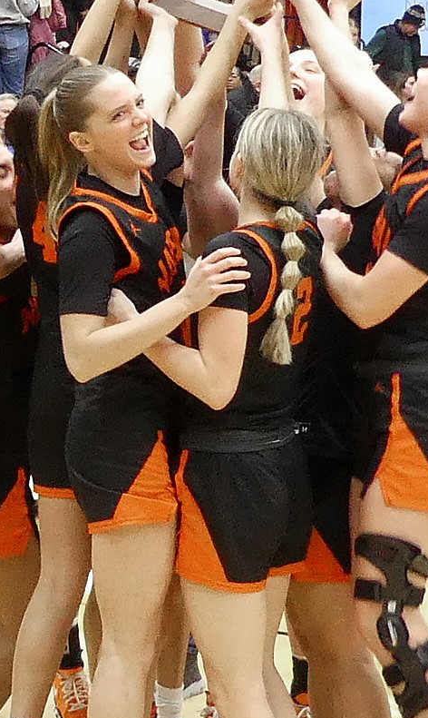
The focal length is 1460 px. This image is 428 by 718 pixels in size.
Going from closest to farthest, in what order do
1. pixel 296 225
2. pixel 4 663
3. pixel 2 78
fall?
pixel 296 225 → pixel 4 663 → pixel 2 78

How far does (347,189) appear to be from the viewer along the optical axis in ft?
10.5

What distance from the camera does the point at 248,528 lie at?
2862mm

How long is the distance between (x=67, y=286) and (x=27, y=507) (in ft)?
2.67

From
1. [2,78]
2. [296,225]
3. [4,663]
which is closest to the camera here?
[296,225]

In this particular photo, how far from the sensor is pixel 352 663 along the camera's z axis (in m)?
3.12

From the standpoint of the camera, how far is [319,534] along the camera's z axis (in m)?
3.11

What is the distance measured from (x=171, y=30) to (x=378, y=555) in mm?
1332

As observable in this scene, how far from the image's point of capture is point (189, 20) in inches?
135

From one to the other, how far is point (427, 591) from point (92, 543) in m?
2.60

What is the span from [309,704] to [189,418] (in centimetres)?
91

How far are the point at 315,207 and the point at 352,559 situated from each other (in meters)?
0.78

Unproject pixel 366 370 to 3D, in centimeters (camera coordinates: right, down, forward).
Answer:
(32, 2, 305)

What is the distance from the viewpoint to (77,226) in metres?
2.86

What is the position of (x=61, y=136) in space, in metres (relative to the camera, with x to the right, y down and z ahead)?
(-0.31, -0.46, 2.99)

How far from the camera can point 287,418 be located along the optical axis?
2.98 metres

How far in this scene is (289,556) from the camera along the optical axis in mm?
2960

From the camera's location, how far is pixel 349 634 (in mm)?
3140

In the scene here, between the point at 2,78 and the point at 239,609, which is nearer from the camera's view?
the point at 239,609

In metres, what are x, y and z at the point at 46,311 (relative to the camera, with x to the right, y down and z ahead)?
(-0.37, -0.11, 3.24)

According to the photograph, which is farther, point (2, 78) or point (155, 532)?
point (2, 78)

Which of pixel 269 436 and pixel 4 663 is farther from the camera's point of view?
pixel 4 663

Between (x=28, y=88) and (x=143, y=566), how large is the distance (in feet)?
3.69
